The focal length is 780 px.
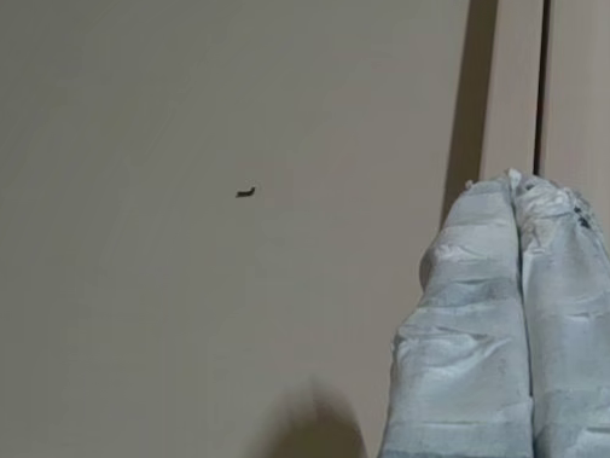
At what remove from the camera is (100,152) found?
272 millimetres

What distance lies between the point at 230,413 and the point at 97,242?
0.07 meters

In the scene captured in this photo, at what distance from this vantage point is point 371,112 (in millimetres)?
264

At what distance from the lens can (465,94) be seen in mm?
262

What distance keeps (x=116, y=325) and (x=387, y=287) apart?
0.259 ft

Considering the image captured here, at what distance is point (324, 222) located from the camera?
0.24 meters

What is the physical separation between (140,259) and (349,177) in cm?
6.8

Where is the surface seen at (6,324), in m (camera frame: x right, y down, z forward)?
(-0.085, 0.028, 0.244)

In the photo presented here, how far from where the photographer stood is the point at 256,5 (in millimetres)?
297

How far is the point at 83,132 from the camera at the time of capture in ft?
0.91

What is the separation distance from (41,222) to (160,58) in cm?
7.2

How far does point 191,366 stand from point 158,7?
0.473 ft

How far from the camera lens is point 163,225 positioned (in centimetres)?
25.3

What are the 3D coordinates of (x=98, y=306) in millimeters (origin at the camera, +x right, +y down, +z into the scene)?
(-59, 23, 242)

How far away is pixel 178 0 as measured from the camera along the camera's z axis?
303 mm

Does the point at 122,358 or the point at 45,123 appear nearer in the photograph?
the point at 122,358

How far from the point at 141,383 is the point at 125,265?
0.04m

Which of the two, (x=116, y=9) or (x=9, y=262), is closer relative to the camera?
(x=9, y=262)

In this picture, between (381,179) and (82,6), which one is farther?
(82,6)

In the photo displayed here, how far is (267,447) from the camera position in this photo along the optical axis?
21.2cm

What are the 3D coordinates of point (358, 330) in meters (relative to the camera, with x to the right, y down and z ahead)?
(0.016, 0.029, 0.224)
